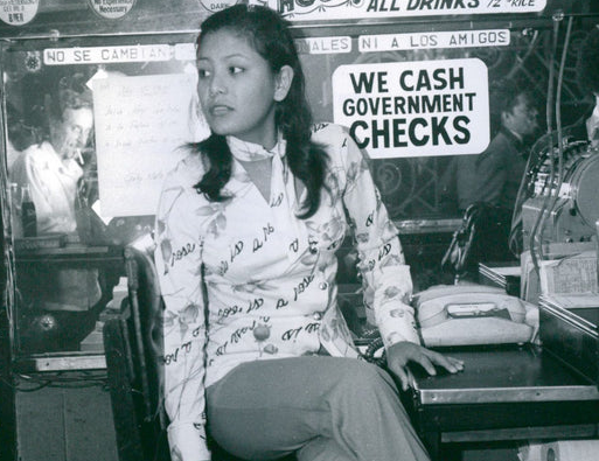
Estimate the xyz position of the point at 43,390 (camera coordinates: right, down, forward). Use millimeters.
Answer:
(-949, 593, 3051)

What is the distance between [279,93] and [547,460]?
1.47 m

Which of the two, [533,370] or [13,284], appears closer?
[533,370]

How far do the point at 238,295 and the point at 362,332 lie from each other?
2.27 feet

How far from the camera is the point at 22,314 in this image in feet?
9.96

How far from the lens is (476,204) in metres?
3.04

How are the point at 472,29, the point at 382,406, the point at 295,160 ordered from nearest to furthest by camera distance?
the point at 382,406, the point at 295,160, the point at 472,29

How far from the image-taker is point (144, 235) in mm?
3030

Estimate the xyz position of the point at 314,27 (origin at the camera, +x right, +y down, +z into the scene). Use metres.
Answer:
(0.05, -0.72, 2.89)

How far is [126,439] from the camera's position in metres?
2.18

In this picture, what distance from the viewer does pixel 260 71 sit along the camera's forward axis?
2346 millimetres

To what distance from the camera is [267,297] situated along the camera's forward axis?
7.63ft

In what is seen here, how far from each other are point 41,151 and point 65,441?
1.08 metres

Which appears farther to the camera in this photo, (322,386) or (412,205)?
(412,205)

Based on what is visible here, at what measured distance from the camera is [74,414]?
3.06 m

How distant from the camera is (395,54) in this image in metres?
2.94

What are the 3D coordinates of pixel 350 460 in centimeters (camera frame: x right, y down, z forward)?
(13, 57, 204)

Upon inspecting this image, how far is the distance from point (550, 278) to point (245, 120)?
1.02m

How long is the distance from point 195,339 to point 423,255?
112cm

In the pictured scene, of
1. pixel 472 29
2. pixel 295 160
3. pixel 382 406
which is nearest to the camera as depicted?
pixel 382 406

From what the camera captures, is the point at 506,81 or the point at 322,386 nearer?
the point at 322,386

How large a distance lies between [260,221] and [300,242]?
127 millimetres

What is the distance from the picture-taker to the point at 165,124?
9.79 feet
